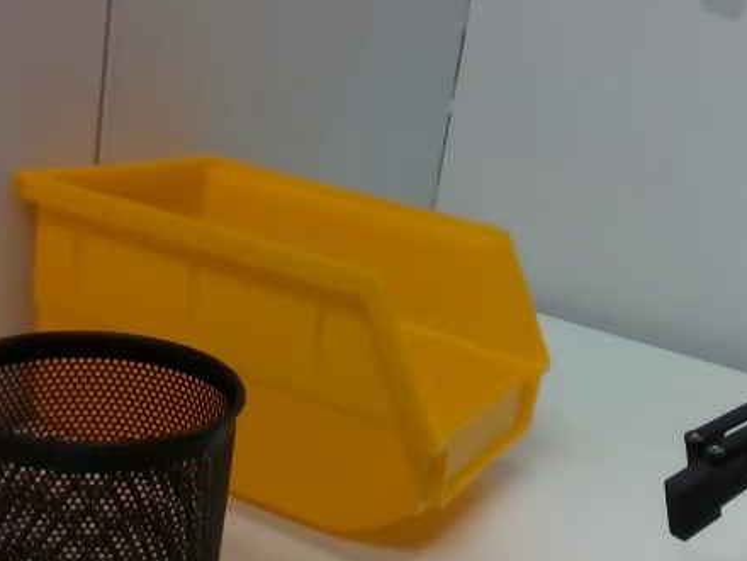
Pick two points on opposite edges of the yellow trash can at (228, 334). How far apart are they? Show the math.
True size ≈ 23.9 cm
Opposite edges: (33, 285), (534, 411)
Size in pixels = √((534 − 33)² + (411 − 285)²) = 517 px
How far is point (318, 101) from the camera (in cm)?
67.2
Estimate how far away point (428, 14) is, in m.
0.785
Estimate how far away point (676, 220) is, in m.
0.800
